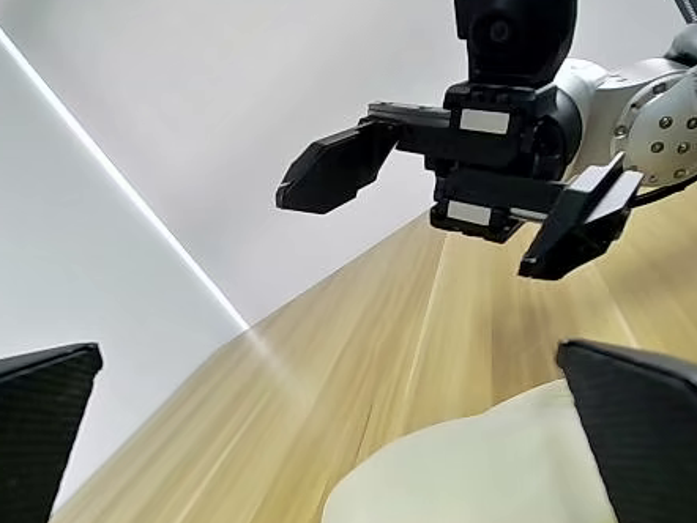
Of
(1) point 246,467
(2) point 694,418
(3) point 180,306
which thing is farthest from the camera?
(3) point 180,306

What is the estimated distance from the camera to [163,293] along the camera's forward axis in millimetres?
981

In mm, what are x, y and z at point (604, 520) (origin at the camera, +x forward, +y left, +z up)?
(197, -105, -106)

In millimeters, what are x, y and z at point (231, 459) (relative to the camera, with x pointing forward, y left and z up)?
(447, 115, -194)

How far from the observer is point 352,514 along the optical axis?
0.273 metres

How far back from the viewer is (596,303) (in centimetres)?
34.2

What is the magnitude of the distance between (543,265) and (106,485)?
2.285 feet

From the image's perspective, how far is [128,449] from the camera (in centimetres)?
73.1

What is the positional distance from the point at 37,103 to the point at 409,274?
852 millimetres

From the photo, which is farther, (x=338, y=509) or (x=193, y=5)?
(x=193, y=5)

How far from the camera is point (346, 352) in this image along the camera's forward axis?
53.7 centimetres

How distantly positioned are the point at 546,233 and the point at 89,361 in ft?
0.460

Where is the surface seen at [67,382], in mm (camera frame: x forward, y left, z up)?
(81, 51, -22)

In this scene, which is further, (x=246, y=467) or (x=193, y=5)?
(x=193, y=5)

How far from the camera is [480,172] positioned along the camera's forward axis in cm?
22.6

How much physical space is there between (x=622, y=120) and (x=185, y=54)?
2.828ft

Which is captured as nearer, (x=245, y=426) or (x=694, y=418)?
(x=694, y=418)

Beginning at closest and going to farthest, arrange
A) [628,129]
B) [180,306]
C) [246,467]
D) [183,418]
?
[628,129], [246,467], [183,418], [180,306]

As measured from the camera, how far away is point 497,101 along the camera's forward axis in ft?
0.692

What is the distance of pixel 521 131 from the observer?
21.2 centimetres

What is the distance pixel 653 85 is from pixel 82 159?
1022mm

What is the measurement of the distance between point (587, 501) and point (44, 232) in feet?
3.038

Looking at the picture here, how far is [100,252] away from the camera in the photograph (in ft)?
2.979
